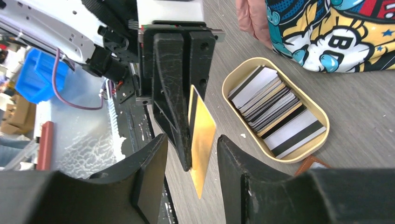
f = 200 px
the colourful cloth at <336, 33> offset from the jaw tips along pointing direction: 21.3 centimetres
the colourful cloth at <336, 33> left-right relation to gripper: Right
